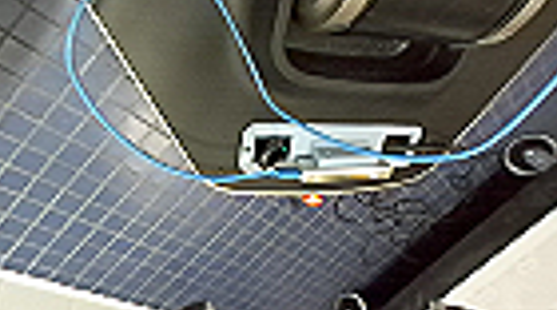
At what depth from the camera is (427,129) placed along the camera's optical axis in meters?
0.443

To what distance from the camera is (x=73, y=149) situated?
24.32 inches

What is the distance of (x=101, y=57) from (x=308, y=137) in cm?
39.3

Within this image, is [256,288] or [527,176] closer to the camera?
[256,288]

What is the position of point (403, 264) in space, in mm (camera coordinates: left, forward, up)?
(-425, 1217, -374)

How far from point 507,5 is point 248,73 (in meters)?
0.211

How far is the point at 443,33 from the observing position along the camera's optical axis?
0.301 m

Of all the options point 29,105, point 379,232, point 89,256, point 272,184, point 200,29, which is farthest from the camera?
point 379,232

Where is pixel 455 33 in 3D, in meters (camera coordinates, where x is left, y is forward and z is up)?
(-0.144, 0.304, 0.098)

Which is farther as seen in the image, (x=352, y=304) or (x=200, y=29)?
(x=352, y=304)

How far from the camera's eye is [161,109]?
311 mm

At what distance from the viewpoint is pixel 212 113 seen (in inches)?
13.01

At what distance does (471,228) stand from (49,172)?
1.263 m

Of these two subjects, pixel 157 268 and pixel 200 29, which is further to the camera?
pixel 157 268

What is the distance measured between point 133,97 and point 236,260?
50.3 cm

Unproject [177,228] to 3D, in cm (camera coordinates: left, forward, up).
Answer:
(23.1, 78.8, -16.7)

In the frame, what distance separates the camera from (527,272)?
0.899 m

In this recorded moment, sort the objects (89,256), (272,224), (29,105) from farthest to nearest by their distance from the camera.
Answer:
(272,224), (89,256), (29,105)

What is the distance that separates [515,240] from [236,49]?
0.952 meters

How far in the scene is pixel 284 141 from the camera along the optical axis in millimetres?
368

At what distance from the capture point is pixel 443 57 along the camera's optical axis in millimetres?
392

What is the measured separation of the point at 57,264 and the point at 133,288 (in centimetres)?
18.6

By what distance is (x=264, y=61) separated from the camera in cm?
32.0
